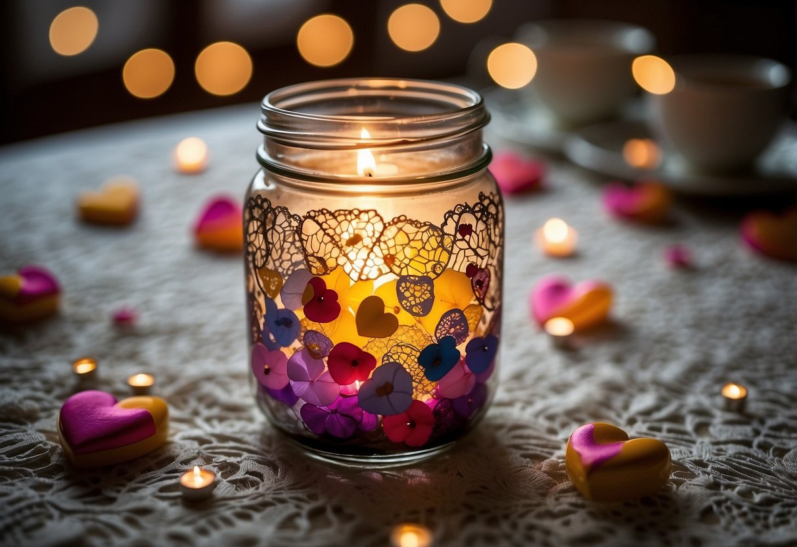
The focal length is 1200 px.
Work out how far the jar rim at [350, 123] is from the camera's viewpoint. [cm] Around 39.3 cm.
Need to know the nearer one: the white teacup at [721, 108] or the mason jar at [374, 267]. The mason jar.
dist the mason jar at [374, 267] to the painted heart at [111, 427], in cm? Around 10.5 cm.
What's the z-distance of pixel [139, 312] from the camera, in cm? Around 51.4 cm.
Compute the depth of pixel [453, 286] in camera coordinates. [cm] Around 40.2 cm.
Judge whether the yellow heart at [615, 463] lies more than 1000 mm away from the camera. No.
